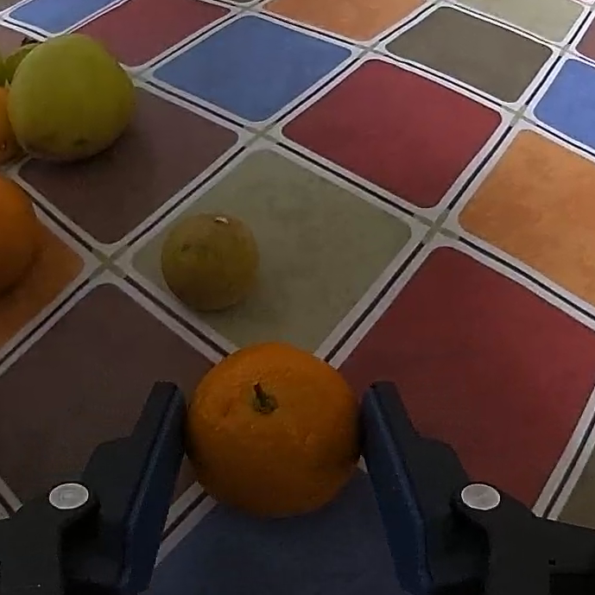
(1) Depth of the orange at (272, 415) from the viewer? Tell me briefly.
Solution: From the lens, the orange at (272, 415) is about 4 inches away.
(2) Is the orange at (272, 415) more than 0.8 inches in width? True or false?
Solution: True.
